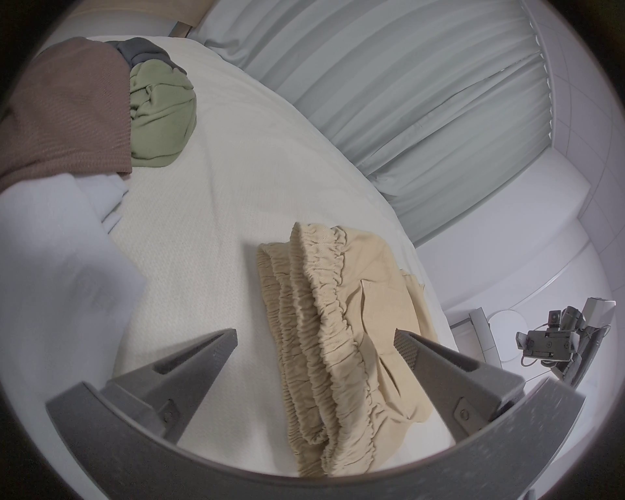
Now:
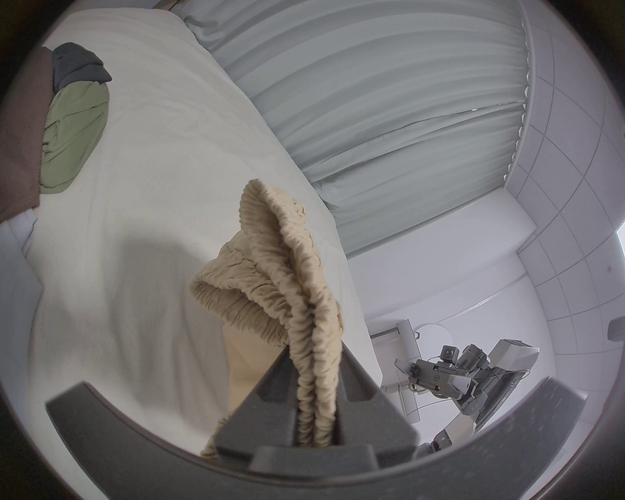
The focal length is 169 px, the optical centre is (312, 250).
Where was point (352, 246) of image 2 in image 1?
[415, 235]
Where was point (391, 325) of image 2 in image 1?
[464, 315]
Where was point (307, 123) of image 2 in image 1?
[352, 117]
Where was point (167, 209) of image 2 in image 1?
[290, 192]
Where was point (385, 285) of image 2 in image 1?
[454, 273]
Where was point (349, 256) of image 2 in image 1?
[415, 245]
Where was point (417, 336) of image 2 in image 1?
[488, 326]
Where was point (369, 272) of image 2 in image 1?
[436, 261]
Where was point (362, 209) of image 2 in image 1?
[420, 194]
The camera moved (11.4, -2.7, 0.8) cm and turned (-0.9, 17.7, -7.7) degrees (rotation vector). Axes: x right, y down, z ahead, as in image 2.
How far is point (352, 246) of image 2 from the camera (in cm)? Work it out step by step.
In image 1: (415, 235)
Lens distortion: too large to triangulate
Depth by eye ≈ 211.8 cm
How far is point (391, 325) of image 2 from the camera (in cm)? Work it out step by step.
In image 1: (464, 315)
Lens distortion: too large to triangulate
Depth by eye ≈ 213.7 cm
